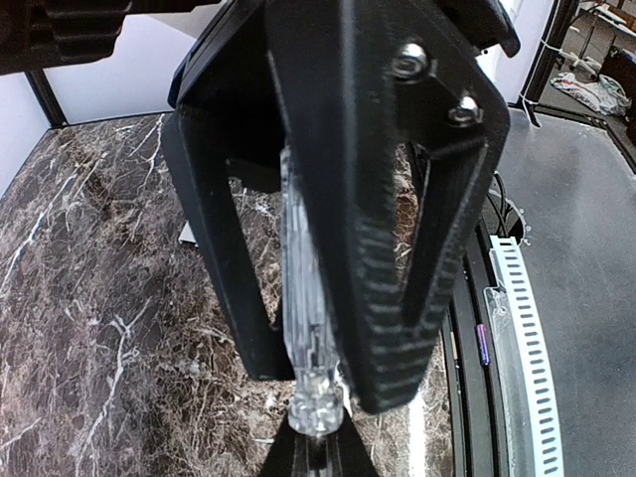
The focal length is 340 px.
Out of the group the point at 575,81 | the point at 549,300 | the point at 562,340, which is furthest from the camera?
the point at 575,81

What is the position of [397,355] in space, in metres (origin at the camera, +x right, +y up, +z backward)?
(0.016, -0.021, -0.058)

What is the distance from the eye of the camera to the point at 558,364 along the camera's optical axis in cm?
28.8

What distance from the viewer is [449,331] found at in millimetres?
324

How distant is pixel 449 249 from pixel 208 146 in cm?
6.5

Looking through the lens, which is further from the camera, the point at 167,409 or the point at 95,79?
the point at 95,79

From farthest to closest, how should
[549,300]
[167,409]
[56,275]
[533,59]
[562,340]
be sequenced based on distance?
[533,59] > [56,275] > [549,300] > [562,340] > [167,409]

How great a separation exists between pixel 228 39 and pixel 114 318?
35.3 cm

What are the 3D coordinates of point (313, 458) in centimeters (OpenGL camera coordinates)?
(0.1, -5.3, -7.1)

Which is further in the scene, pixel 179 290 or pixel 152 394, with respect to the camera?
pixel 179 290

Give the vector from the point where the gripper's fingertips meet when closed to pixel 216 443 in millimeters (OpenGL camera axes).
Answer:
(-87, -129, -169)

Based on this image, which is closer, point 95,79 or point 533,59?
point 533,59

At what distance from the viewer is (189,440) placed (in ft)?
0.85

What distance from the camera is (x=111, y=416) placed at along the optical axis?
0.27 meters

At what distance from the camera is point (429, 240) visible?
0.07m

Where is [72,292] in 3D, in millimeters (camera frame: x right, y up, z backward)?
(-291, -65, -344)

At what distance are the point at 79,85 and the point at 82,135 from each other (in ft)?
0.49

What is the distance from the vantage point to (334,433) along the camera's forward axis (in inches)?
2.89

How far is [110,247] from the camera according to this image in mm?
382

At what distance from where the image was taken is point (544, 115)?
0.56 metres

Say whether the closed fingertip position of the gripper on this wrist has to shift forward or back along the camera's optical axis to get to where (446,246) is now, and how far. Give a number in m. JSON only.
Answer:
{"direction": "back", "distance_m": 0.022}

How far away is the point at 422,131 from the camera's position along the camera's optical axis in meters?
0.08

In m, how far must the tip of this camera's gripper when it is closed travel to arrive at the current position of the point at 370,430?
0.22

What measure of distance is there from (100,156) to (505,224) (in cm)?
62.7

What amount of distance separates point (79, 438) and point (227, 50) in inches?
14.61

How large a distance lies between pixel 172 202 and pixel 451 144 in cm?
40.8

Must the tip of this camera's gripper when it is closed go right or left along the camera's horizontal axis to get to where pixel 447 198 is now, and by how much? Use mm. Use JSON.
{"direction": "right", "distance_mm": 30}
